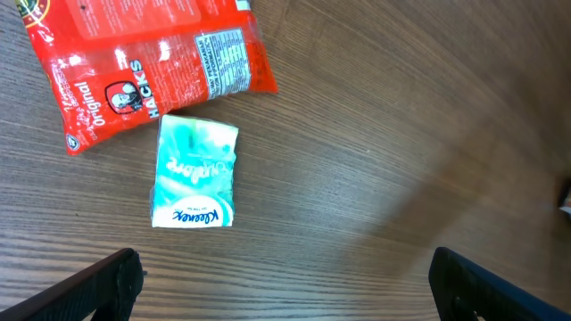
is the packet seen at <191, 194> too wide for a gripper opening of 30 millimeters? Answer yes or no.
yes
Could you work out how the packet seen at <191, 194> must move to reach the red snack bag seen at <141, 57>, in terms of the camera's left/right, up/down and forward/back?
19 millimeters to the left; 79 millimeters up; 28 millimeters back
